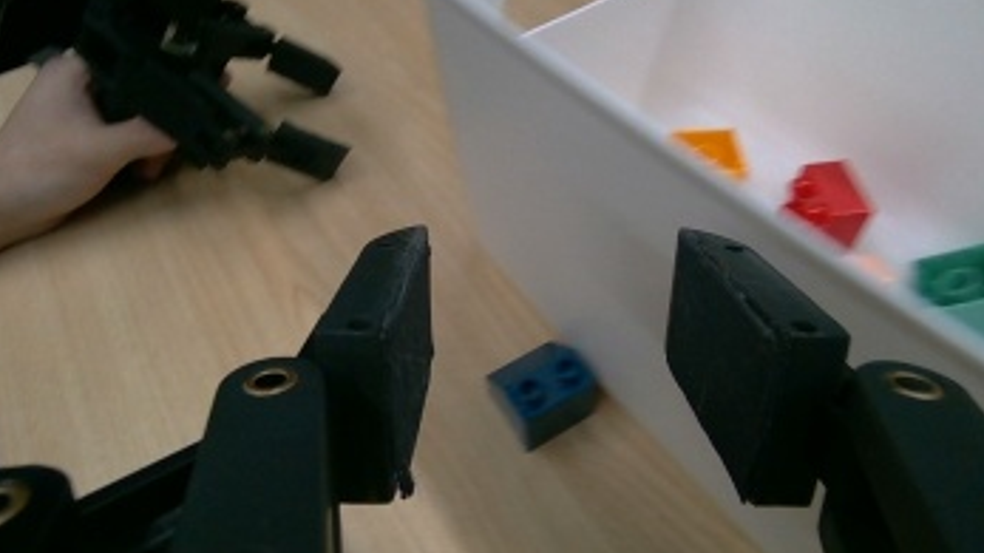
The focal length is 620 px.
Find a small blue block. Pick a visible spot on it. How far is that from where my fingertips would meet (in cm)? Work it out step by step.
Where the fingertips would meet: at (548, 304), depth ~ 11.2 cm
Small blue block: at (545, 392), depth ~ 22.6 cm
Ahead = object depth - fingertip depth = 22.6 - 11.2 = 11.4 cm
Right of the fingertips ~ 0.8 cm
Down from the fingertips ~ 4.1 cm
Distance = sqrt(ahead**2 + right**2 + down**2) = sqrt(11.4**2 + 0.8**2 + 4.1**2) = 12.1 cm
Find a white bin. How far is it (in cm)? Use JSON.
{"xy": [883, 41], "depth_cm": 25.5}
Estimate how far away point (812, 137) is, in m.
0.303
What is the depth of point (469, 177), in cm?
24.8
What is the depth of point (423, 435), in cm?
24.6
